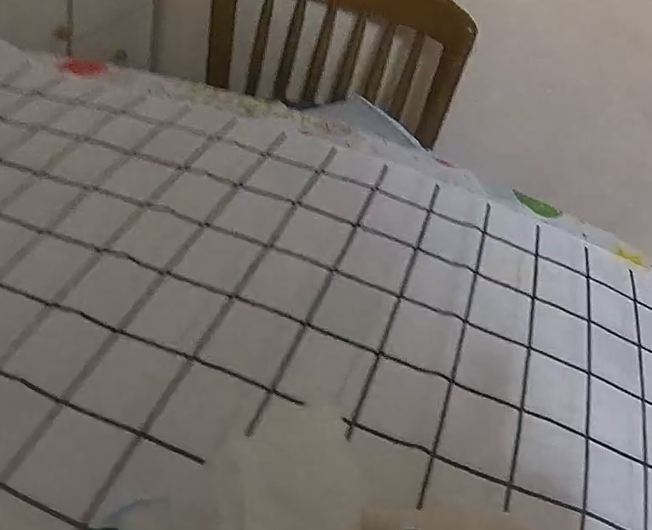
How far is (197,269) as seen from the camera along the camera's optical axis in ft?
1.080

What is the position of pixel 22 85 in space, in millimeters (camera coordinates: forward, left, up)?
(461, 238, 156)

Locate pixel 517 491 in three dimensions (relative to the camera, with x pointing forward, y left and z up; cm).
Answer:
(26.1, -8.7, -9.7)

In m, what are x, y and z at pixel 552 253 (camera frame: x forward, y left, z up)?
(0.419, -0.156, 0.013)

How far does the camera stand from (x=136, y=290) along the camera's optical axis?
1.010 feet

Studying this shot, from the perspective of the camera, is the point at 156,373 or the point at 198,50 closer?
the point at 156,373

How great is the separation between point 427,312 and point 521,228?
0.134 metres

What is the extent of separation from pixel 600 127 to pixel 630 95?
8.7 cm

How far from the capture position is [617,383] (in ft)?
1.094

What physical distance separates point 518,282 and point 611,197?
0.890 meters

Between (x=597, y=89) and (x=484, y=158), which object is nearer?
(x=597, y=89)

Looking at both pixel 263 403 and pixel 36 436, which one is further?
pixel 263 403

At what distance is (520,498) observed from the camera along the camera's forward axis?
0.258 metres

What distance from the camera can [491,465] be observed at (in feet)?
0.883

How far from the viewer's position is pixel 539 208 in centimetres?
46.7

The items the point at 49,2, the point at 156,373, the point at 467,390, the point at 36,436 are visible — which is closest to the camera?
the point at 36,436

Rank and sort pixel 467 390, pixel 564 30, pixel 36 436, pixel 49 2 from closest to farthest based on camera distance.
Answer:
pixel 36 436 → pixel 467 390 → pixel 49 2 → pixel 564 30

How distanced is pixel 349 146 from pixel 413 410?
0.796ft

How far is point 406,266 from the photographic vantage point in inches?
14.55

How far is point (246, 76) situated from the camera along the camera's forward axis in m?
1.139

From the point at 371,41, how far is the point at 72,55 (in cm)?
48.0

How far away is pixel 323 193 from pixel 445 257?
0.088 metres

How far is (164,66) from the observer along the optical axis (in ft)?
3.968
